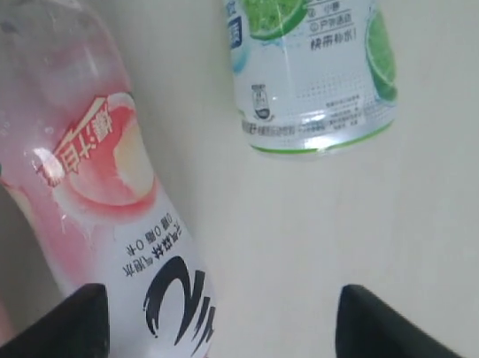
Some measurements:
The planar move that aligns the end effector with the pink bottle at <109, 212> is 0.044 m to the left and 0.009 m up.
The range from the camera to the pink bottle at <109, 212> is 0.166 m.
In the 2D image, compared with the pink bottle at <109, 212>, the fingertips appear lower.
